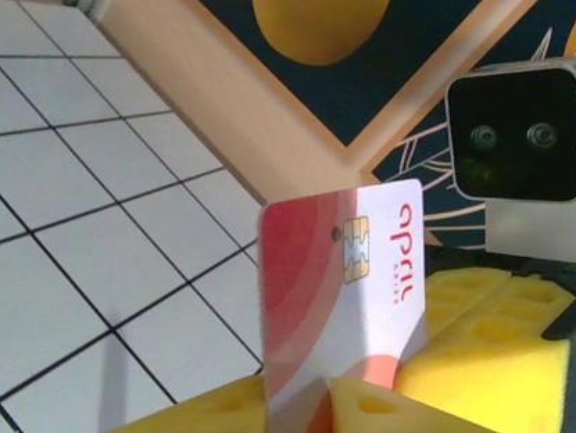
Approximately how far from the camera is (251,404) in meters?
0.080

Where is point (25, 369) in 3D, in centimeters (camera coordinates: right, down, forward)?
(-16.6, 9.7, 34.8)

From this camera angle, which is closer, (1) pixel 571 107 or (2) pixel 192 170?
(1) pixel 571 107

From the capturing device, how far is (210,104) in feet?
2.402

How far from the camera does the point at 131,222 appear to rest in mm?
503

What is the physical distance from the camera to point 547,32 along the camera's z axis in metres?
0.557

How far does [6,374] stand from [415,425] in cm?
33.3

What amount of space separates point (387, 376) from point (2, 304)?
0.335 m

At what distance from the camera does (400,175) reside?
2.147 feet

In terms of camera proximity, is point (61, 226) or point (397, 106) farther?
point (397, 106)

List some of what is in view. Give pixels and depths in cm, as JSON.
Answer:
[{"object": "red credit card", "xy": [349, 286], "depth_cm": 9.3}]

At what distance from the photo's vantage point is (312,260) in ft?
0.277

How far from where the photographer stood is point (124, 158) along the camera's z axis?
1.840ft

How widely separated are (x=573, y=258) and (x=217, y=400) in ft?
0.448

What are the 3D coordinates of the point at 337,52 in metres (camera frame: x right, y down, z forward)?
(0.060, -0.196, 0.650)

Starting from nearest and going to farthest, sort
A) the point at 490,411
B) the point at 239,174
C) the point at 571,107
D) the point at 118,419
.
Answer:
the point at 490,411, the point at 571,107, the point at 118,419, the point at 239,174

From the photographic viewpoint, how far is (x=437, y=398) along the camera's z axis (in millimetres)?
111

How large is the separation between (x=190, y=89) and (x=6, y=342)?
18.27 inches
